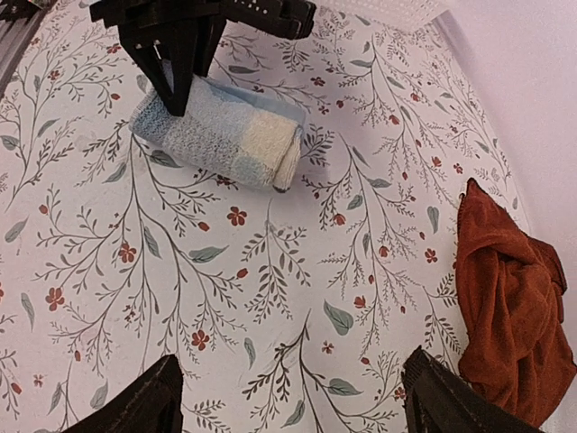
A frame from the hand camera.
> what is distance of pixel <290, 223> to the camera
26.6 centimetres
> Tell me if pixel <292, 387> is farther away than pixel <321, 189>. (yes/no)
No
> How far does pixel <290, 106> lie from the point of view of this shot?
25.0 centimetres
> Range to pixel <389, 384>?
23.5 centimetres
